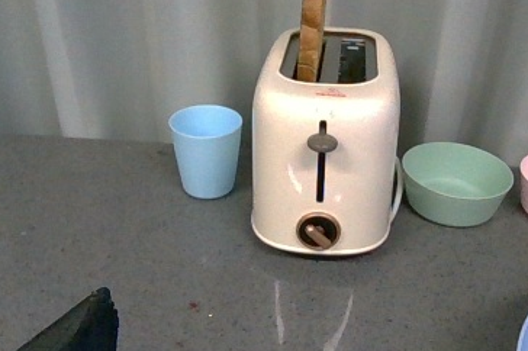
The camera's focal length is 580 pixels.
**From fingertips to the toaster, what's the distance?
[A] 0.370 m
[B] 0.193 m**
[A]

